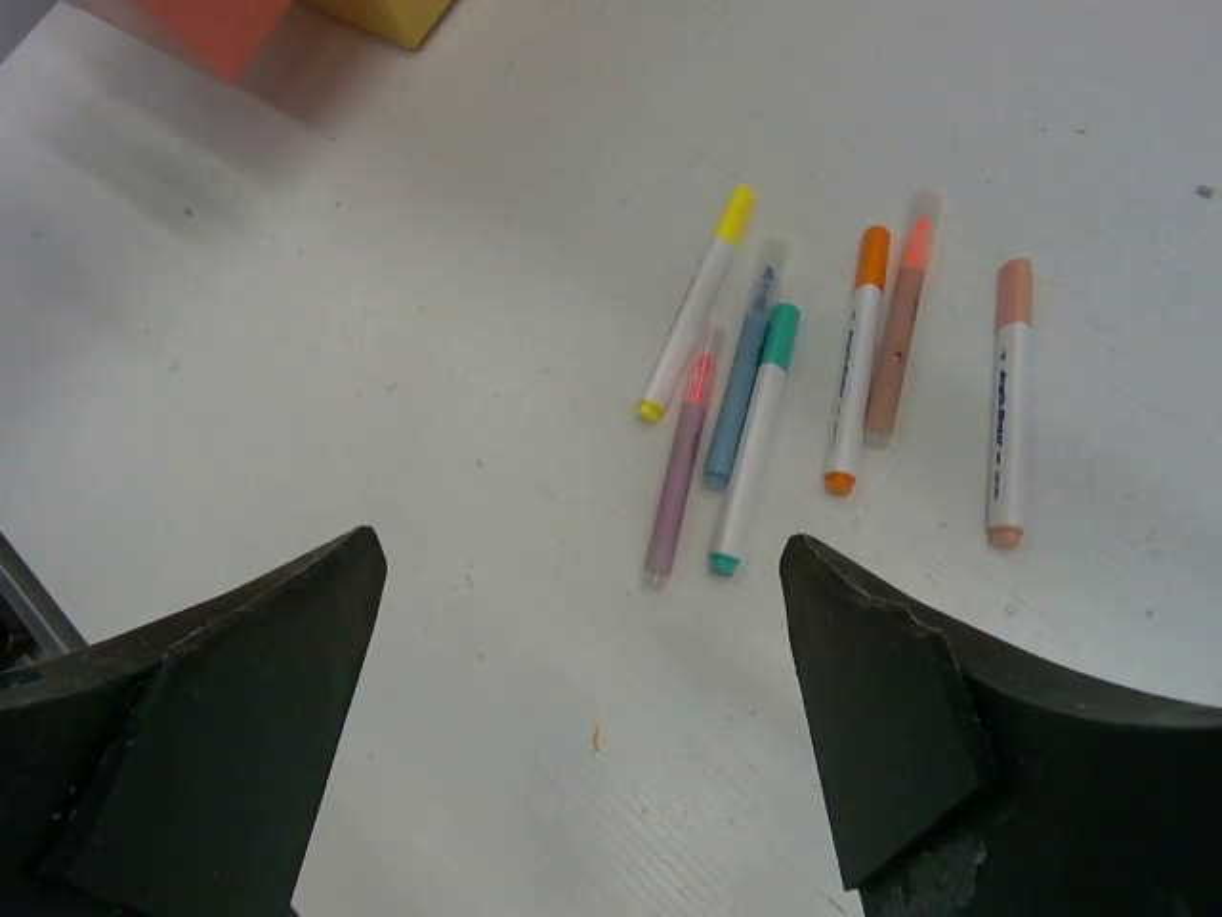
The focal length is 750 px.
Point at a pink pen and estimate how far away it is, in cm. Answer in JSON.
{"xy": [659, 562], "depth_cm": 31.6}
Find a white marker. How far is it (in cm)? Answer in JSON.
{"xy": [701, 291], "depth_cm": 35.1}
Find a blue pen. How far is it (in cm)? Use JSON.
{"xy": [722, 447], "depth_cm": 32.2}
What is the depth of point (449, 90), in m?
0.429
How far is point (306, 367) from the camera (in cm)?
40.0
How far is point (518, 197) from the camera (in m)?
0.396
